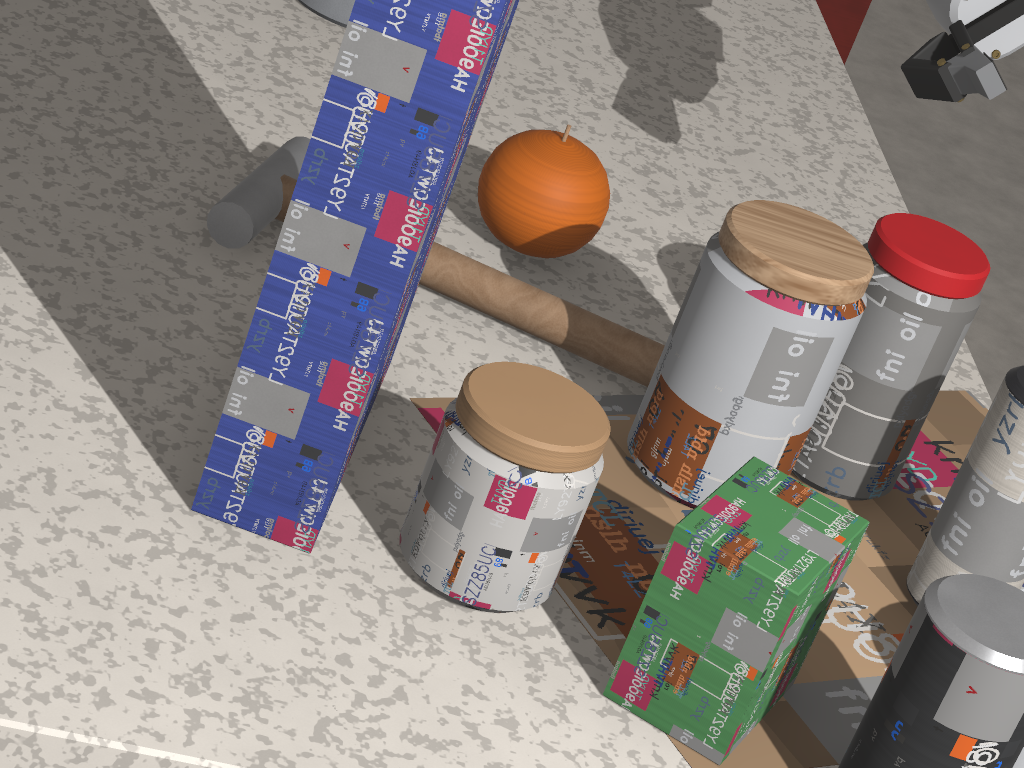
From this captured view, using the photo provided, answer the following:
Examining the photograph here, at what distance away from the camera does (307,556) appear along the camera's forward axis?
1227 mm

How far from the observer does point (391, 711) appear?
114.9 centimetres

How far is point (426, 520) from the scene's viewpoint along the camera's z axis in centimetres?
122.4

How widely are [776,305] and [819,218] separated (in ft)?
0.254

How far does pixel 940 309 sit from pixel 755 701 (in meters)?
0.276

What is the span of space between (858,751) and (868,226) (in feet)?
2.124

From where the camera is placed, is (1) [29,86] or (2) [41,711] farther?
(1) [29,86]

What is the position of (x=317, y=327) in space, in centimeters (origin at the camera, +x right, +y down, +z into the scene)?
(-8.5, -2.5, 117.4)

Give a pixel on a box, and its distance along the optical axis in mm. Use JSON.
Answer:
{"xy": [734, 608], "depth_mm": 1162}

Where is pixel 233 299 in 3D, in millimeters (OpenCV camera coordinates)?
(-145, -44, 1403)

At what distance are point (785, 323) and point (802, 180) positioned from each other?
0.483 m

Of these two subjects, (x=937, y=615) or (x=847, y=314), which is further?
(x=847, y=314)

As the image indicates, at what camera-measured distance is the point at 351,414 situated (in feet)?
3.910

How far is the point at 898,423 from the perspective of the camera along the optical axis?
4.608 ft

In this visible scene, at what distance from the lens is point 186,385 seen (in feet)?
4.321

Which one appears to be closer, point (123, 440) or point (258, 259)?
point (123, 440)

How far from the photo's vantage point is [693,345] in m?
1.341

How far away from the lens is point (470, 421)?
119.8 cm
